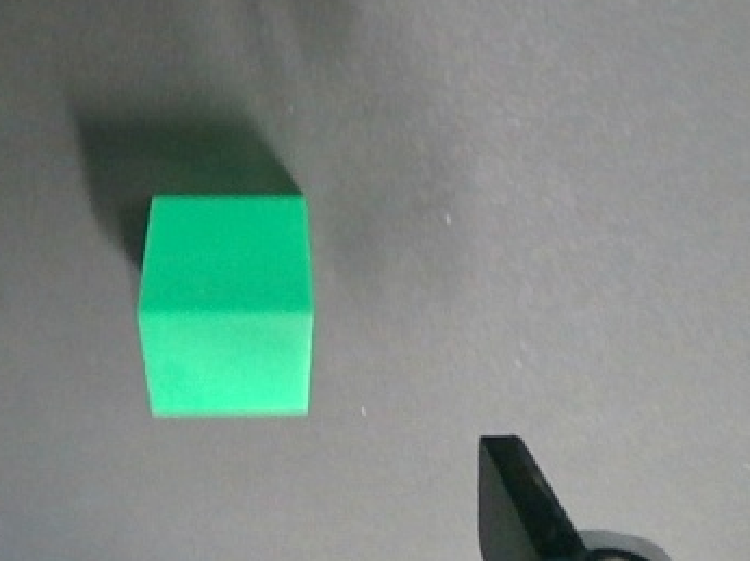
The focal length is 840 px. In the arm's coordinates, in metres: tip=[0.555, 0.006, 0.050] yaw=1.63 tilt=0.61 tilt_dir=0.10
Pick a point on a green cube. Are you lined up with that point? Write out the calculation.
Green cube: pixel (226, 306)
Spot straight below the gripper: (236, 411)
Offset right in the image: about 0.000 m
Offset up in the image: about 0.029 m
Image right, in the arm's axes = (cos(yaw), sin(yaw)) = (cos(1.63), sin(1.63)) = (-0.059, 0.998)
Image up, in the arm's axes = (-sin(yaw), cos(yaw)) = (-0.998, -0.059)
Move = offset right * image right + offset up * image up = 0.000 * (-0.059, 0.998) + 0.029 * (-0.998, -0.059) = (-0.029, -0.002) m
New position = tip + move = (0.555, 0.006) + (-0.029, -0.002) = (0.526, 0.004) m
Length of the move = sqrt((-0.029)^2 + (-0.002)^2) = 0.029 m
Lined up (within 0.02 m)? 0.029 >= 0.02, so no
